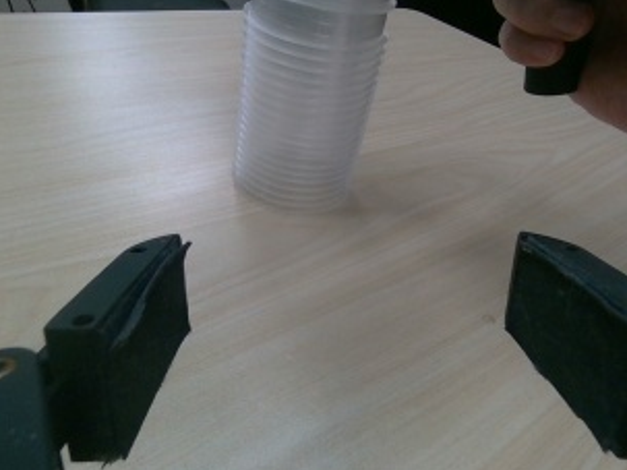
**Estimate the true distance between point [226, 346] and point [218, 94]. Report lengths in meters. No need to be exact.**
0.23 meters

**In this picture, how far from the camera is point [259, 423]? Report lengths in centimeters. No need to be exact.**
16 centimeters

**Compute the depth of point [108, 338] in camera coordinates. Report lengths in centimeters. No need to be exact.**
6 centimeters

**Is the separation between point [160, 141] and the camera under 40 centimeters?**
yes

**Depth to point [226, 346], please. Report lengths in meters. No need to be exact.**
0.18 meters

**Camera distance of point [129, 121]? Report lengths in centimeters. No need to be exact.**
29 centimeters

